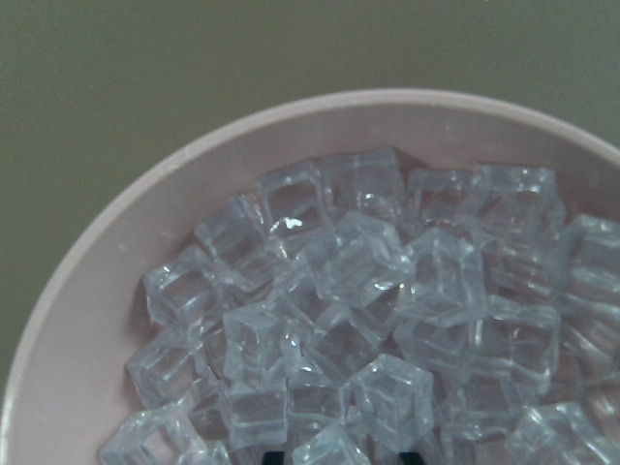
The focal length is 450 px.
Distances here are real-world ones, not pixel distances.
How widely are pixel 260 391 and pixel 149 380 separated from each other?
3.9 centimetres

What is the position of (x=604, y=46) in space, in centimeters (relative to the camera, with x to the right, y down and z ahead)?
(12.7, -8.2, 19.4)

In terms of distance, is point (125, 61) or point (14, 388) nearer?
point (14, 388)

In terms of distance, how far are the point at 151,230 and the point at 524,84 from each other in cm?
16.7

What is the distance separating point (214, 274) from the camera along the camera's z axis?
0.502 feet

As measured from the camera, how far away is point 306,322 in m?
0.152

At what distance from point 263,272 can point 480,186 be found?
0.074 meters

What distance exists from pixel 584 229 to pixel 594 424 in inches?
2.57

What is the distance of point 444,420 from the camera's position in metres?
0.156

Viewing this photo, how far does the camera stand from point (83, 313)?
5.05 inches

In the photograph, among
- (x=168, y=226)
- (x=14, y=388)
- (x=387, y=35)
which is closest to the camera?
(x=14, y=388)

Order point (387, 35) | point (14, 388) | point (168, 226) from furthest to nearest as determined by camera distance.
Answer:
point (387, 35), point (168, 226), point (14, 388)

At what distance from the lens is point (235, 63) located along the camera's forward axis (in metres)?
0.203

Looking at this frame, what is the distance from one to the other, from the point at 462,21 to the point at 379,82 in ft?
0.145

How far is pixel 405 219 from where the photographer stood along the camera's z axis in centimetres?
14.5

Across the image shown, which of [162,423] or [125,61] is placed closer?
[162,423]

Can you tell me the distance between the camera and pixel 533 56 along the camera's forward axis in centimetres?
19.5

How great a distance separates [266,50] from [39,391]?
0.158 metres

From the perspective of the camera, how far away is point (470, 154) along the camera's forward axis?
131mm

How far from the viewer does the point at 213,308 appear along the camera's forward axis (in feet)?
0.511

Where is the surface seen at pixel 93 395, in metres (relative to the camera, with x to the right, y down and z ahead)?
(-0.070, 0.052, 0.145)

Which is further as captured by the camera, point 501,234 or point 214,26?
point 214,26

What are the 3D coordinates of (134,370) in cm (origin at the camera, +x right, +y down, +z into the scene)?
(-6.2, 4.7, 15.8)
